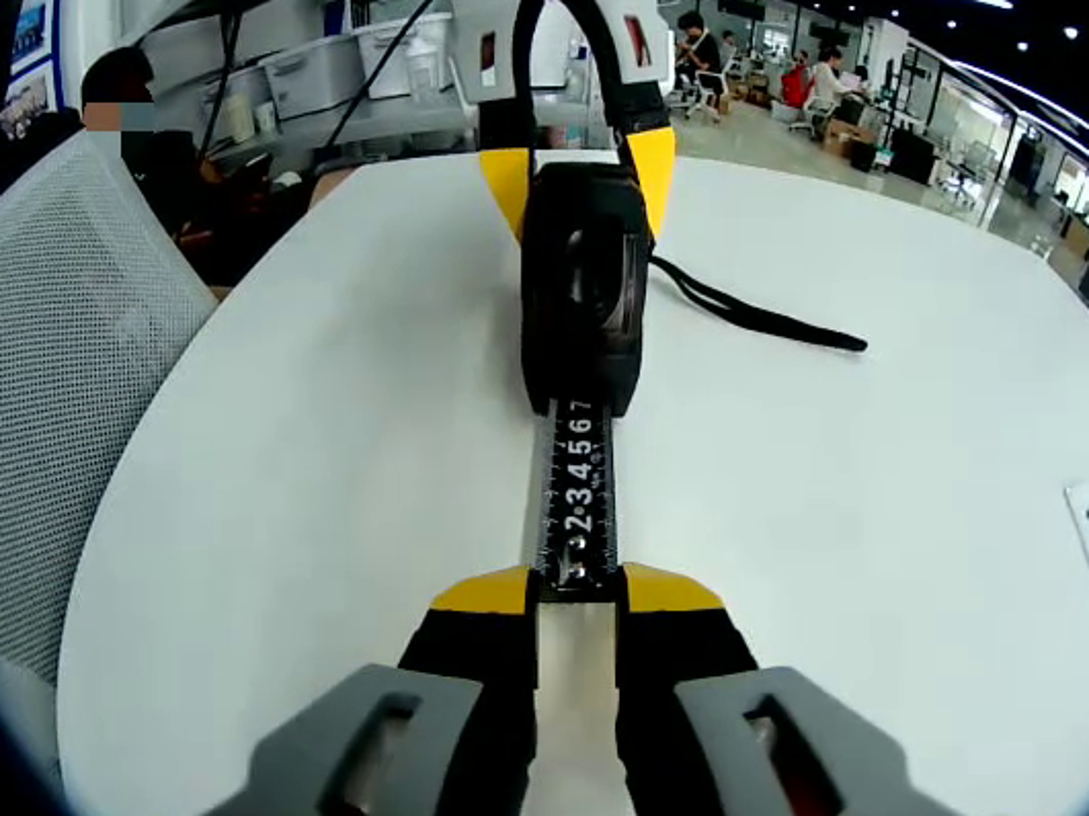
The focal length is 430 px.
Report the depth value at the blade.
115 millimetres, roughly.
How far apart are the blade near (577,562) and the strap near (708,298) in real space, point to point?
Straight line: 173 millimetres.
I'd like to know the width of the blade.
My estimate is 22 millimetres.
